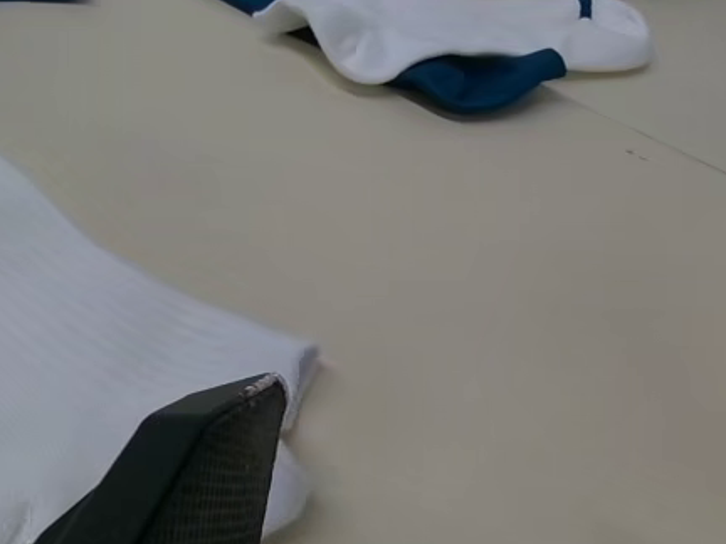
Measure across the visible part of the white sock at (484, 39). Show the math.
Physical size ≈ 21.0 cm
Endpoints: (260, 22), (651, 52)
Apparent size = √((651 − 260)² + (52 − 22)²) = 392 px
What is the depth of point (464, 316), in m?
0.205
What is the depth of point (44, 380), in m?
0.158
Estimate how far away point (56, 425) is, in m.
0.149
